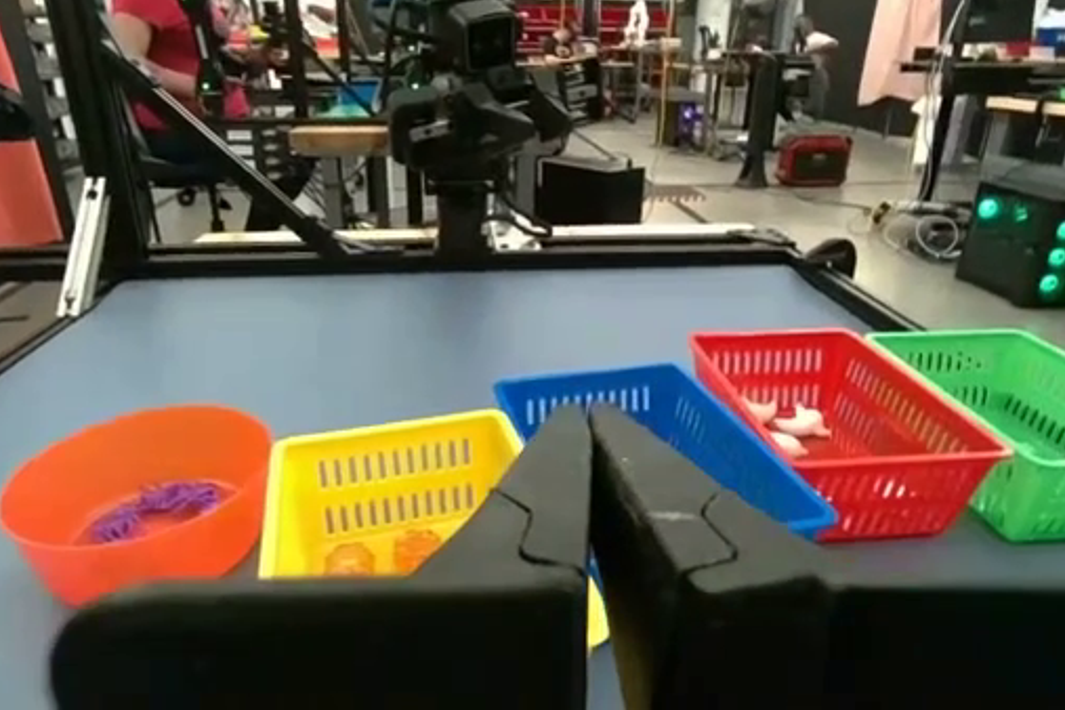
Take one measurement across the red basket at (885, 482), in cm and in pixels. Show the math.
True size ~ 16.2 cm
Edges: (726, 334), (951, 524)
Size in pixels = sqrt((951 - 726)**2 + (524 - 334)**2) = 294 px
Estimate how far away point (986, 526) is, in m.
0.349
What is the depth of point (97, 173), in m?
0.704
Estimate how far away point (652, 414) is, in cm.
39.9
